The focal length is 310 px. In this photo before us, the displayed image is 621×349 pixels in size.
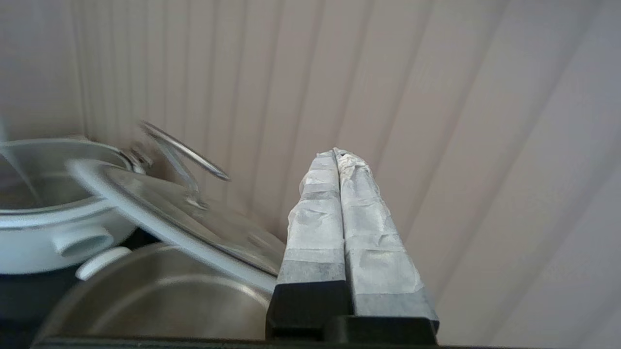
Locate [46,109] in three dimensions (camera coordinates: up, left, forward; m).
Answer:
(0.179, 0.710, 0.812)

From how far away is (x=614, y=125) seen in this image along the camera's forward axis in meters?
0.28

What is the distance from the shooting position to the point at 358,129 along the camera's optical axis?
43.0 centimetres

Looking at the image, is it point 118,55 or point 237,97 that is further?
point 118,55

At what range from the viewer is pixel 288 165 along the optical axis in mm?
523

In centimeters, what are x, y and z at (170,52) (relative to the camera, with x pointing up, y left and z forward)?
(24.2, 27.6, 59.7)

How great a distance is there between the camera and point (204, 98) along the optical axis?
0.59 m

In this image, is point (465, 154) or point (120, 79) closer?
point (465, 154)

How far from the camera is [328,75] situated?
0.43 meters

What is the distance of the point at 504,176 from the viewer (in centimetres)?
34.1

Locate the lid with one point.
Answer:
(184, 217)

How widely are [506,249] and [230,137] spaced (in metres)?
0.47

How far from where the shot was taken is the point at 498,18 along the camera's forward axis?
0.30m

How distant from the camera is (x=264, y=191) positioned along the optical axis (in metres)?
0.58

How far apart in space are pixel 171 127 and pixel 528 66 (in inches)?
25.43

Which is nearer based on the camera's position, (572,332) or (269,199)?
(572,332)

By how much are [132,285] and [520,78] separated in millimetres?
577

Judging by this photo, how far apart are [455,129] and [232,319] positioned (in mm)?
447
